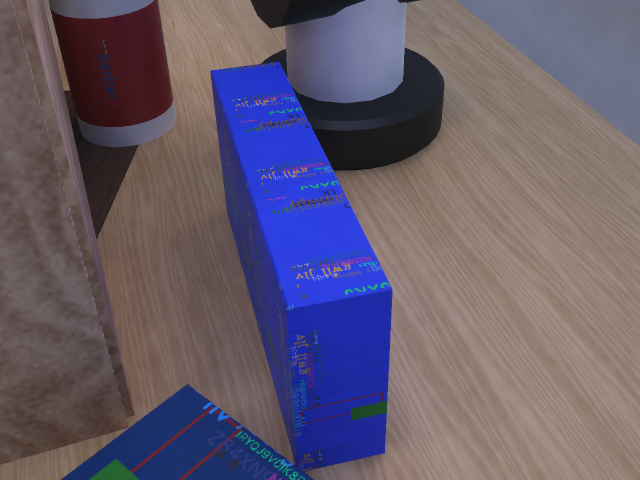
The camera is separated from the spot at 83,277 by 0.271 metres.
Of the box @ 304,270 and the spot at 263,308, the one nearer the lens is the box @ 304,270.
The spot at 257,413 appears at a camera distance of 0.328 metres.
Of the two, the spot at 302,346 and the spot at 21,444, the farther is the spot at 21,444.
The photo places the spot at 156,450 at a depth of 0.277 metres.
